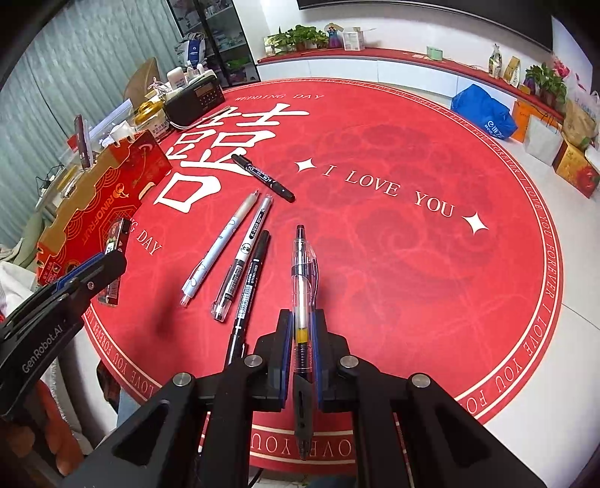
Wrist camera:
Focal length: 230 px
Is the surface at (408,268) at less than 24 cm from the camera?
Yep
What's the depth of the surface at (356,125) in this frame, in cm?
28 cm
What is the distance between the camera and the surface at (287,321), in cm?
11 cm
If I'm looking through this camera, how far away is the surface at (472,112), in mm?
827 mm
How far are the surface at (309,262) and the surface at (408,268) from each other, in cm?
8 cm
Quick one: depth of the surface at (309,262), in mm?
133 mm
